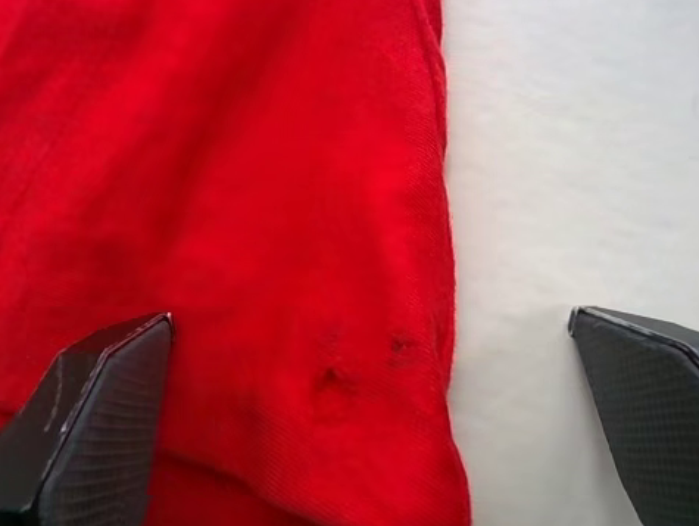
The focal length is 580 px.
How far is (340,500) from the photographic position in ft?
0.26

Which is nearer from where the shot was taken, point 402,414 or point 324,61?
point 402,414

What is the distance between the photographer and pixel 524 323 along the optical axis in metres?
0.11

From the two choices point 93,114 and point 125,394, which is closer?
point 125,394

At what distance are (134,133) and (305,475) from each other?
0.229 ft

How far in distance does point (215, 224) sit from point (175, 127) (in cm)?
2.1

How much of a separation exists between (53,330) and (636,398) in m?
0.09

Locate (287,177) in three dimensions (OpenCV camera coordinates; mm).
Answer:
(-12, -16, 111)

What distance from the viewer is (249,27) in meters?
0.12

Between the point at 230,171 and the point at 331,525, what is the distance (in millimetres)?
66

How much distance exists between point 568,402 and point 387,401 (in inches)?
1.48

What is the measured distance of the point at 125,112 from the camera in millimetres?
109

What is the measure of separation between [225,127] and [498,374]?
0.07 meters

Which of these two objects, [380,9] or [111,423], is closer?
[111,423]

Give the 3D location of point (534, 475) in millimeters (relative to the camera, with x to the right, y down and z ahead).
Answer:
(31, 35, 98)

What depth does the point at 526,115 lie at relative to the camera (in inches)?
4.86

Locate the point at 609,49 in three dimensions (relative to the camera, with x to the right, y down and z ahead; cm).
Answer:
(5.5, -4.5, 12.7)

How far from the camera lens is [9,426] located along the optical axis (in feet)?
0.20

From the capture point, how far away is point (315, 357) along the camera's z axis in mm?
90

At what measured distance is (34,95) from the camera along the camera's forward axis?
104 millimetres

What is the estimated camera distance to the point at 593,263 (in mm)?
112
